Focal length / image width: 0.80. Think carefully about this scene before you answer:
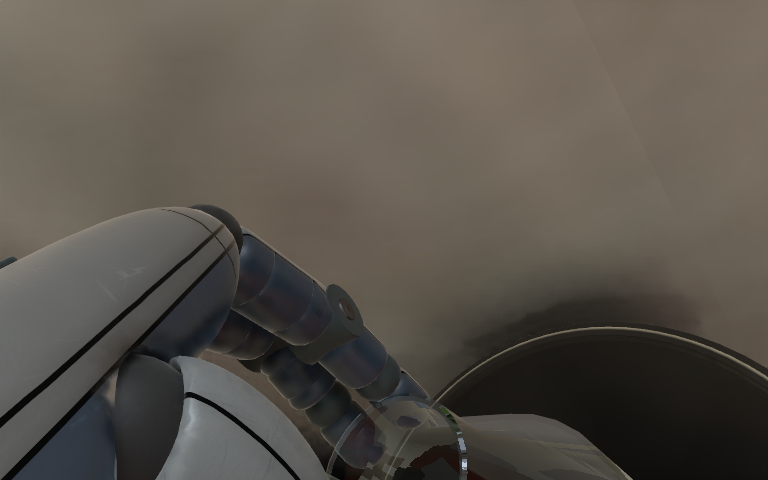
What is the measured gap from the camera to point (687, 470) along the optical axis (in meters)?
0.491

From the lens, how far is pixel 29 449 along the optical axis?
0.060 metres

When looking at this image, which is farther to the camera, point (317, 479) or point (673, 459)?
point (673, 459)

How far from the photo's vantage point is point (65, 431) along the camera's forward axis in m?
0.065

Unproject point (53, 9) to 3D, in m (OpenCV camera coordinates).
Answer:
(-0.125, -0.087, 0.235)

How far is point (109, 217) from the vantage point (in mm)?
323

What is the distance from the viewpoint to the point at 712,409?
36.5 cm

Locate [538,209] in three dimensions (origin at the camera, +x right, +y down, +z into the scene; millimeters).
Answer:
(79, -16, 318)

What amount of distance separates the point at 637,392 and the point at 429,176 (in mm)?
204

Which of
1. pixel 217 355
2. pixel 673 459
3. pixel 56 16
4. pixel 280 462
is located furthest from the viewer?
pixel 673 459

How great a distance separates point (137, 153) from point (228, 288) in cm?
20.4

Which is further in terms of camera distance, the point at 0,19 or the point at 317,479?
the point at 0,19

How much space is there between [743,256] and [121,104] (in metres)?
0.331

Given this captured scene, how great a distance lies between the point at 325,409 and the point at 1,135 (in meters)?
0.212

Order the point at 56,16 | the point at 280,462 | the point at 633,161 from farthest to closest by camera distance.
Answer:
the point at 633,161 → the point at 56,16 → the point at 280,462

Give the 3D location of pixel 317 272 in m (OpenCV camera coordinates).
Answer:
(-0.038, 0.019, 0.358)

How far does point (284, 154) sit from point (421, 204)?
74mm

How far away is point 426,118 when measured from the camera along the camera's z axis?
27.4cm

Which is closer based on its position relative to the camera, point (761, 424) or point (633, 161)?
point (633, 161)

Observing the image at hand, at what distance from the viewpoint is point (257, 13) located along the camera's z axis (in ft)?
0.774

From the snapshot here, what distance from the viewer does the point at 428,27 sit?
0.240 m

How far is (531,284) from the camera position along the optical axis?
0.366 m

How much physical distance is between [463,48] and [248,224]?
0.482ft
